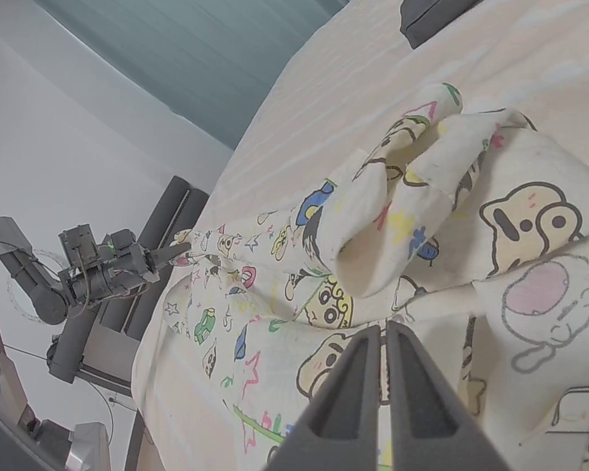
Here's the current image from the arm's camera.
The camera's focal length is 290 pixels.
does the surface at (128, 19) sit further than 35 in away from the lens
yes
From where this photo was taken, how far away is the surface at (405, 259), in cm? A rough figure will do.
9 cm
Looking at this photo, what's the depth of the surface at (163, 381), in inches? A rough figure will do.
18 in
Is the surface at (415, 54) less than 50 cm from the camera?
yes
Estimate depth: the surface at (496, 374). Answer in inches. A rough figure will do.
3 in
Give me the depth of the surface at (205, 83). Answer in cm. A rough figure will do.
201 cm
